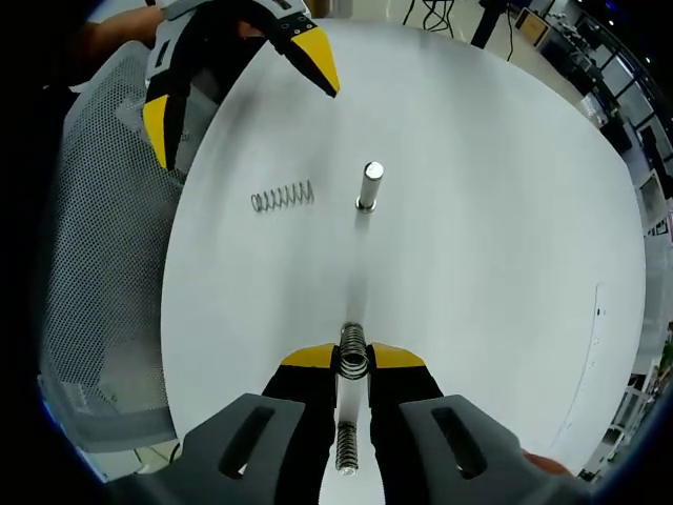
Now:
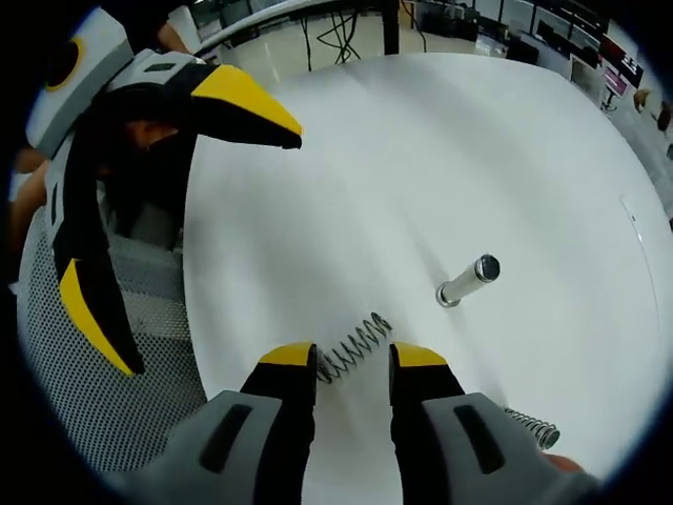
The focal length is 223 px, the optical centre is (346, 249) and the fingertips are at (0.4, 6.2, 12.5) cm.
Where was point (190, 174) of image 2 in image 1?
[252, 63]
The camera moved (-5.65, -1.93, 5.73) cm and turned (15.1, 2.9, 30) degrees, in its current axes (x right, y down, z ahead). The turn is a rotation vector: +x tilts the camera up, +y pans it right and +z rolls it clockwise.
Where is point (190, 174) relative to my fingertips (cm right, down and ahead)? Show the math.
In image 1: (252, 63)
Lens distortion: too large to triangulate
Depth by eye ≈ 20.8 cm
Right of the camera ≈ -18.5 cm
Down from the camera ≈ -9.0 cm
Offset = (right, down, depth) - fingertips = (-18.5, -9.0, 20.8) - (0.4, 6.2, 12.5) = (-18.9, -15.2, 8.3) cm
Is that point where the fingertips would close? no
